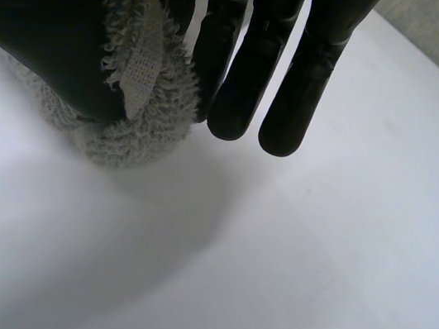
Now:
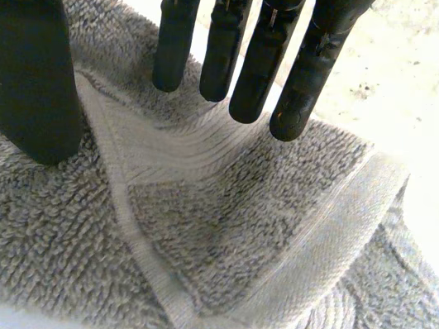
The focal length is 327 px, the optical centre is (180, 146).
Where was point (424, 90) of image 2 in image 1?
out of view
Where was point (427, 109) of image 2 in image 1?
out of view
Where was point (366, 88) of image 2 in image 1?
out of view
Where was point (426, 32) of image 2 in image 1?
out of view
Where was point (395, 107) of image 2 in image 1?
out of view
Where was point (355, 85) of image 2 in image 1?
out of view
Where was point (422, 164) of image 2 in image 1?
out of view
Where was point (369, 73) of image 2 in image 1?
out of view
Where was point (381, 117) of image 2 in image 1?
out of view
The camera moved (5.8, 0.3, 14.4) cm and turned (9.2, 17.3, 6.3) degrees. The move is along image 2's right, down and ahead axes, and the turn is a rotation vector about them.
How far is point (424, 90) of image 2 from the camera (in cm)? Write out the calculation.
Match in image 1: out of view, so can't triangulate
Estimated depth ≈ 44.9 cm
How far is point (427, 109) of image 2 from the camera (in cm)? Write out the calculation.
Match in image 1: out of view, so can't triangulate
Estimated depth ≈ 45.0 cm
